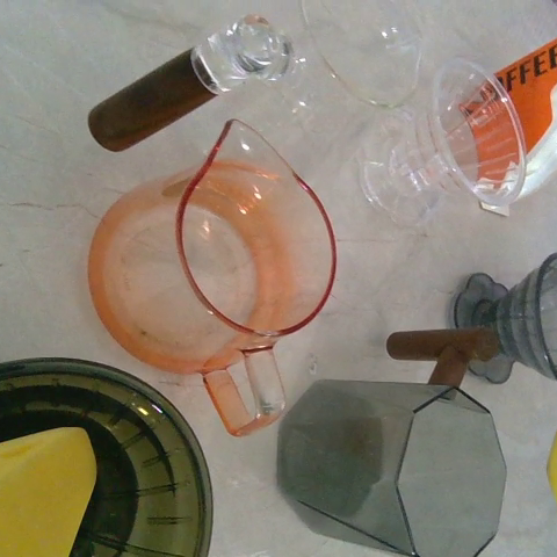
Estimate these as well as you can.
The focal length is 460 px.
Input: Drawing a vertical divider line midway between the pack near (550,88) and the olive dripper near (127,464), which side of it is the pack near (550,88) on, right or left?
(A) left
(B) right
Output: B
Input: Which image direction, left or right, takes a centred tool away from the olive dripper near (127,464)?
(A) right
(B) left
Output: A
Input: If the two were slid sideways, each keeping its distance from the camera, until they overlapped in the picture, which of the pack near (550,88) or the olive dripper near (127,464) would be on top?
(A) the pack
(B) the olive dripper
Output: B
